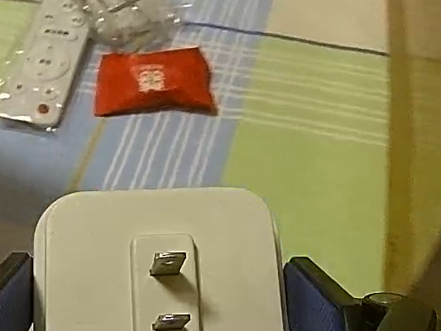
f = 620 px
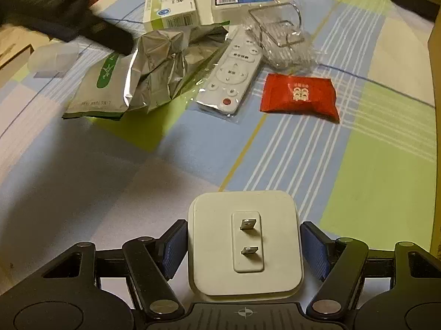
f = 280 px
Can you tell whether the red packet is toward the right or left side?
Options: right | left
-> right
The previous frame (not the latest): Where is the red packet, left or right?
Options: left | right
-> left
